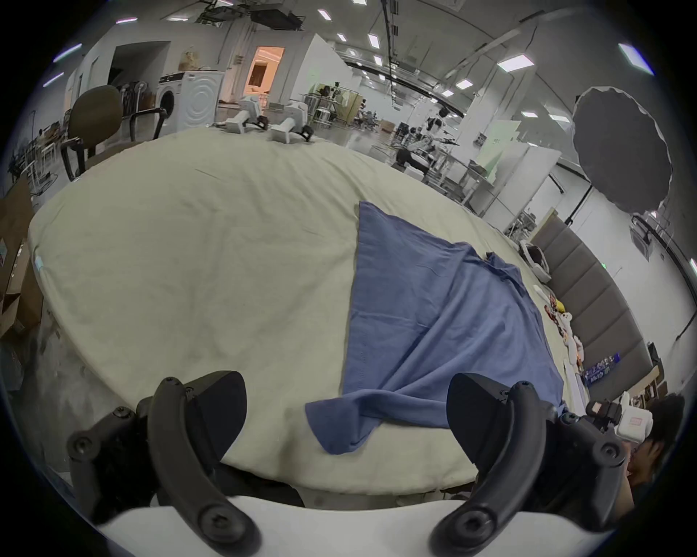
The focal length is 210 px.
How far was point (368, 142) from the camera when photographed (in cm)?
456.0

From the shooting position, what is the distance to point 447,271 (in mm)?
385

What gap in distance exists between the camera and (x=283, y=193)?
1.216ft

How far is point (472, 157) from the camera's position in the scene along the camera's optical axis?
4.439 metres

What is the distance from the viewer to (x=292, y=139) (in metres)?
0.740

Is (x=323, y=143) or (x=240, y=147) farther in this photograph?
(x=323, y=143)

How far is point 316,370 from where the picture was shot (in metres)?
0.180

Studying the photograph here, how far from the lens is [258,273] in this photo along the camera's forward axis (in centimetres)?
22.8

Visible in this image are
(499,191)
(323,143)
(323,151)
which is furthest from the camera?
(499,191)

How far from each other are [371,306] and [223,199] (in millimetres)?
303

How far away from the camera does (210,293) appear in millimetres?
185

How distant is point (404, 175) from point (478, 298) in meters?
0.788

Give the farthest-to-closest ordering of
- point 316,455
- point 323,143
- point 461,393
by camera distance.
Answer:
point 323,143 → point 316,455 → point 461,393

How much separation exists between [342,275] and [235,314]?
14.7 centimetres

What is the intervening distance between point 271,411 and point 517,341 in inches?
18.53

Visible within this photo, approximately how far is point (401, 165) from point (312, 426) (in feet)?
14.181

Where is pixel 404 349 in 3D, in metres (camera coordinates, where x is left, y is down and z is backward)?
(-0.066, 0.083, -0.230)

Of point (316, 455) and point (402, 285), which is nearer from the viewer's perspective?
point (316, 455)

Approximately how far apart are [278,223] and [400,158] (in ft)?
13.670

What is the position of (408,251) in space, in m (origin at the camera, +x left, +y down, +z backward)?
(-0.114, -0.053, -0.379)

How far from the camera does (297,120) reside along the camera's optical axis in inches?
26.16

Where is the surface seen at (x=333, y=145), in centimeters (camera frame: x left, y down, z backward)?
(7.2, -64.4, -86.0)

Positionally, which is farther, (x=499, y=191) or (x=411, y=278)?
(x=499, y=191)
